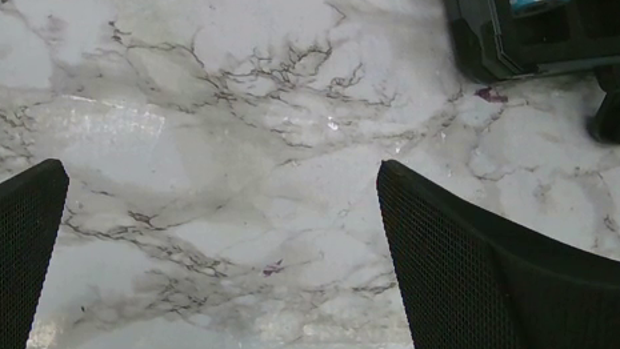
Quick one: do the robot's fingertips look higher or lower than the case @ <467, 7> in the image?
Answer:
lower
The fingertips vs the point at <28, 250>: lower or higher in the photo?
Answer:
higher
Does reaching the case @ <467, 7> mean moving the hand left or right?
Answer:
right
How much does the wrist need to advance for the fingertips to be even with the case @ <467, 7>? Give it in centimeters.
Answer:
~20.0 cm
